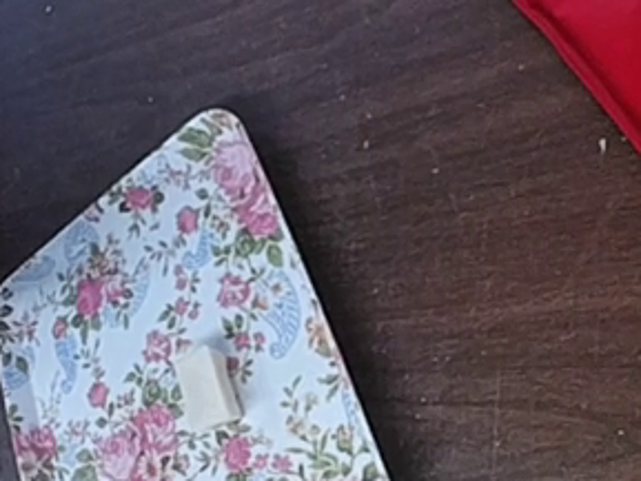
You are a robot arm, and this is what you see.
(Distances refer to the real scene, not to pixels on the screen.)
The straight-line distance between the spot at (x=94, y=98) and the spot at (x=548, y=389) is 12.6 in.
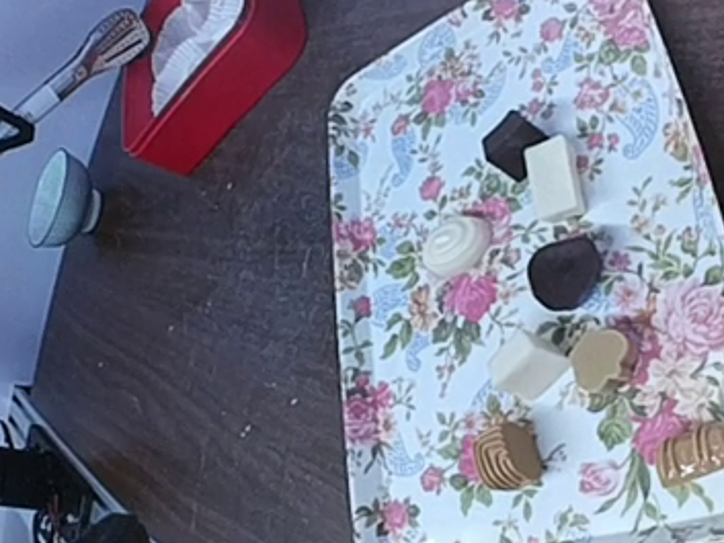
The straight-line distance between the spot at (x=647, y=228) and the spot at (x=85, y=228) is 24.9 in.
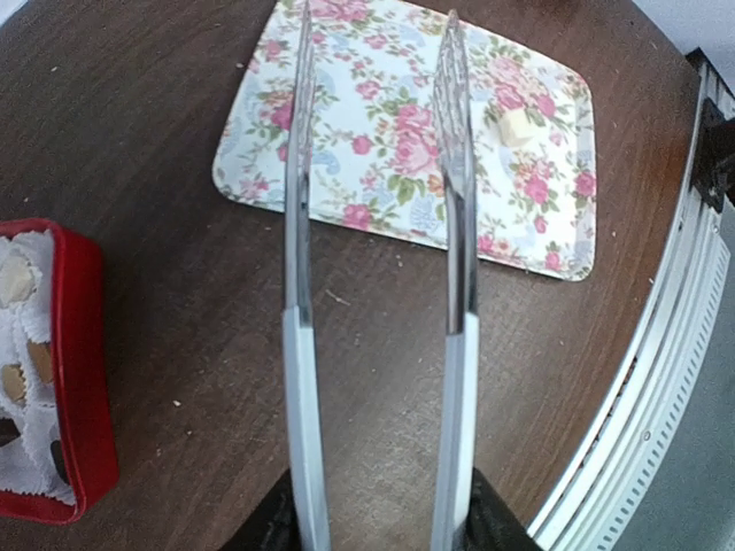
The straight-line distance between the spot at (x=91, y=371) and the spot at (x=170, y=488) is 3.8 in.
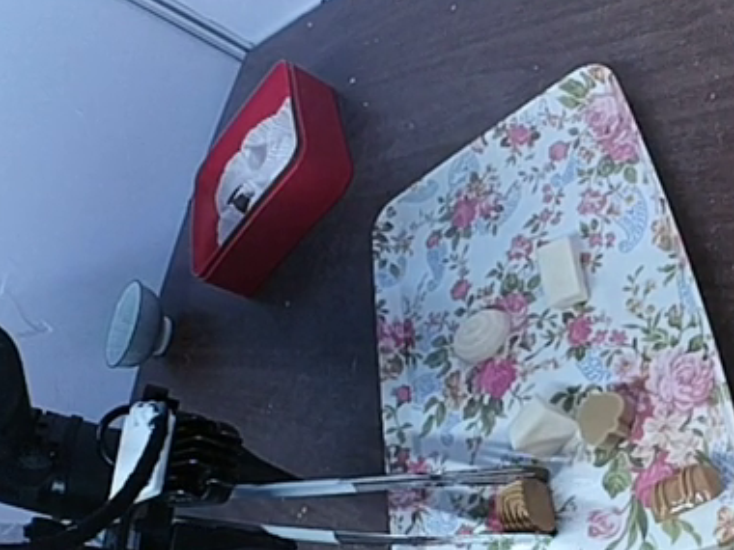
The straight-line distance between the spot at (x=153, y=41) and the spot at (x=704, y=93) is 33.2 in.
